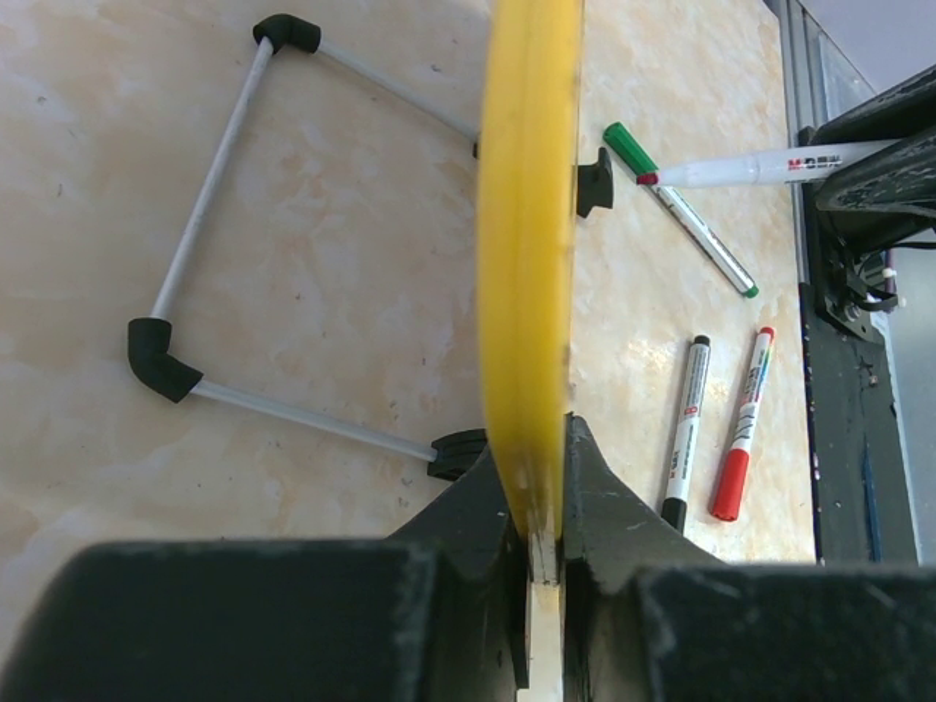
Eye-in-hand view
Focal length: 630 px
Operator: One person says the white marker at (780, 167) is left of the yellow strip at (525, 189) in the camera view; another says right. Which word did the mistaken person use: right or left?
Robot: Left.
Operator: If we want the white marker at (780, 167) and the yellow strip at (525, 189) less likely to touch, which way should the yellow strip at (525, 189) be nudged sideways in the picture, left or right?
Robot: Left.
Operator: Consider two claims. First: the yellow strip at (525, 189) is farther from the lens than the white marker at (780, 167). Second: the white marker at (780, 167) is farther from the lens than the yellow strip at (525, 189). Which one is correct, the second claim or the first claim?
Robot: The second claim.
